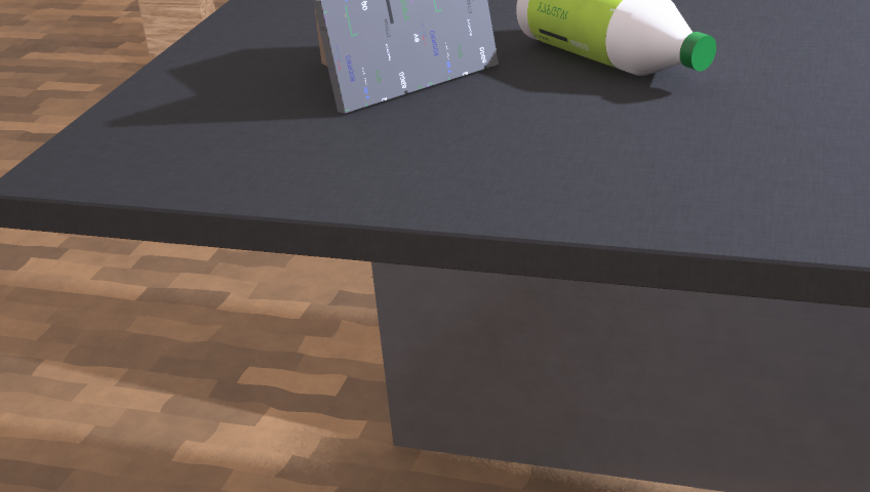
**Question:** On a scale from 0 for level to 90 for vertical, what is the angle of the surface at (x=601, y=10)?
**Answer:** roughly 49 degrees

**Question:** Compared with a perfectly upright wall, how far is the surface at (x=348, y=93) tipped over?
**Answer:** roughly 12 degrees

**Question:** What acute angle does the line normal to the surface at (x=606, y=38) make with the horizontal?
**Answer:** roughly 6 degrees

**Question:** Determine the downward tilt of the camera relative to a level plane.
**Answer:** roughly 30 degrees

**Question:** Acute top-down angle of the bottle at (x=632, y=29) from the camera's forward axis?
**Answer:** roughly 35 degrees

